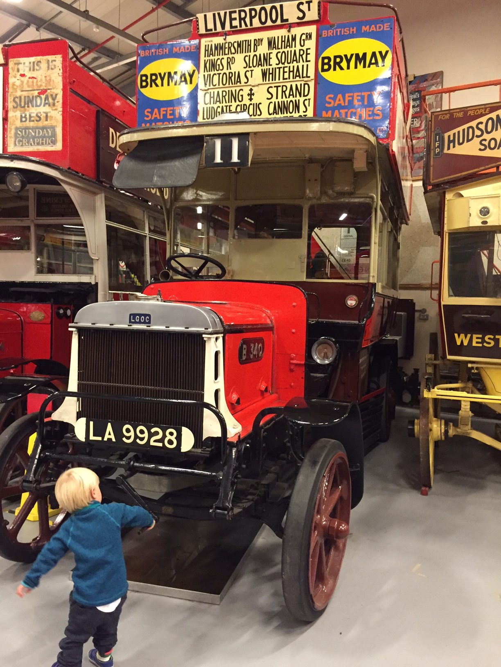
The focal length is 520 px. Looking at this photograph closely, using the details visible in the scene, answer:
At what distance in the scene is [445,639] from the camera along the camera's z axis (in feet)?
7.55

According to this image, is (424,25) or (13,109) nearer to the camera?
(13,109)

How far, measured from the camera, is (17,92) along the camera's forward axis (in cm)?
499

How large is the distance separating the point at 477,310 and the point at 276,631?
9.00 feet

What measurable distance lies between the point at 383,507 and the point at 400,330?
3393 mm

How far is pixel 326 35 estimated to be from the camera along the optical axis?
4.32 m

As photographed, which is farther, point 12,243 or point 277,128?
point 12,243

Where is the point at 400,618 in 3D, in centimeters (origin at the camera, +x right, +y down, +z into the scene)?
(70, 134, 245)

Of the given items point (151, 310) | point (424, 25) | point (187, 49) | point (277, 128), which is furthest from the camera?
point (424, 25)

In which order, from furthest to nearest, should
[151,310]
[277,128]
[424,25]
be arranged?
[424,25], [277,128], [151,310]

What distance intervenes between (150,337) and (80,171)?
3.23 meters

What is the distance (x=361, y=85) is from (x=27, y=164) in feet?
9.31

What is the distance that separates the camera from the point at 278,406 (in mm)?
3021

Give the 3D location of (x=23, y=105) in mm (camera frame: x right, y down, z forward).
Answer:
(-2162, -2178, 4980)

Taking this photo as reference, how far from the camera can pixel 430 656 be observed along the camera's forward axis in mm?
2188

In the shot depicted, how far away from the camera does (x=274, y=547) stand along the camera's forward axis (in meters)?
3.10

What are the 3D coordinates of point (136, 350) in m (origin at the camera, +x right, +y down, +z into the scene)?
(-0.52, 0.08, 2.39)

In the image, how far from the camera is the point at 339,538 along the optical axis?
251cm

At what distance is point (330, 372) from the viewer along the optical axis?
142 inches

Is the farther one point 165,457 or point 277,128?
point 277,128

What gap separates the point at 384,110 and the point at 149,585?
3.80 metres

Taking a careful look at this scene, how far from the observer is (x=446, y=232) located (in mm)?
4051

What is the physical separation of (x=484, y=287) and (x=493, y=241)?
0.34 metres
